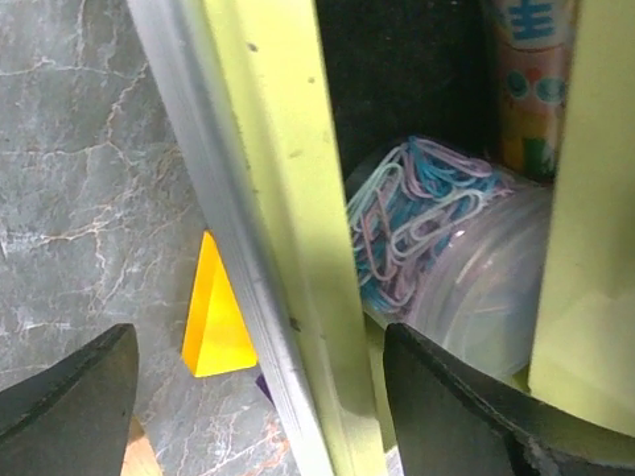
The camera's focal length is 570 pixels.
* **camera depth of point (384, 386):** 156 millimetres
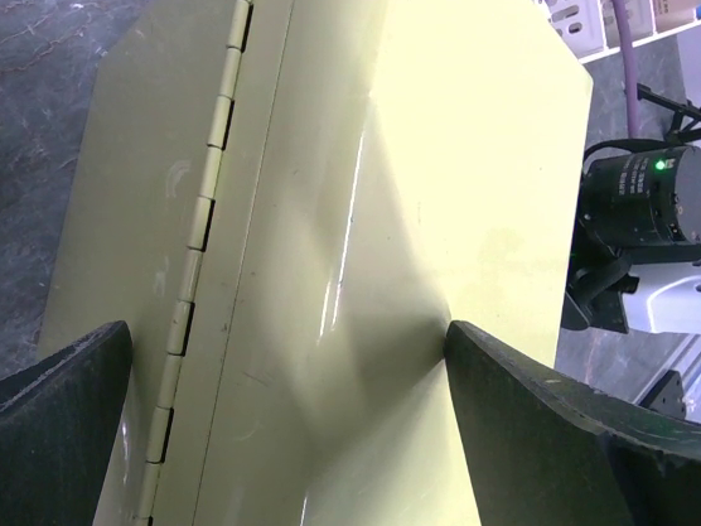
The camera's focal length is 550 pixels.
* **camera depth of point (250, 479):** 110 millimetres
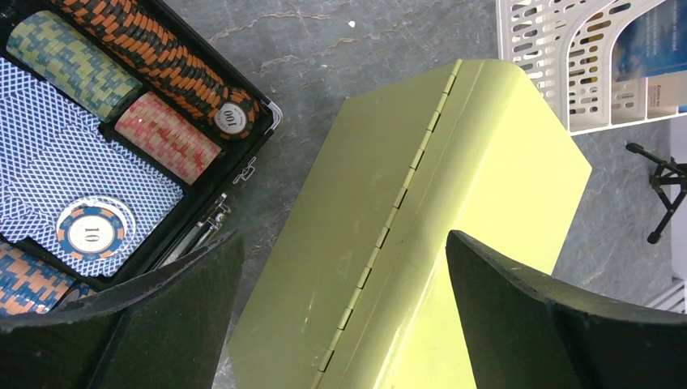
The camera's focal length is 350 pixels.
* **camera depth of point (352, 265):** 209 millimetres
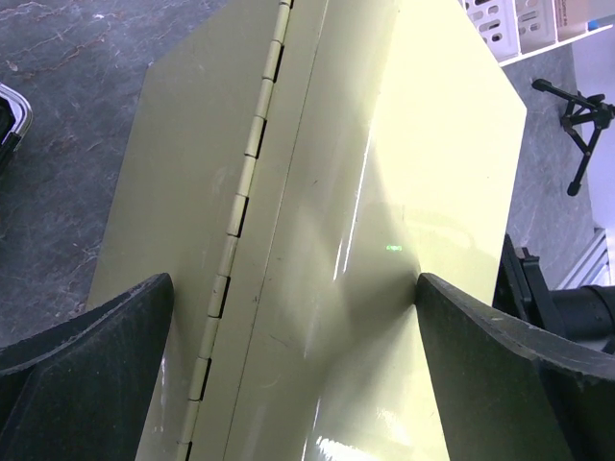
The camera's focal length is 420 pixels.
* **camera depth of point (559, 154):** 656 millimetres
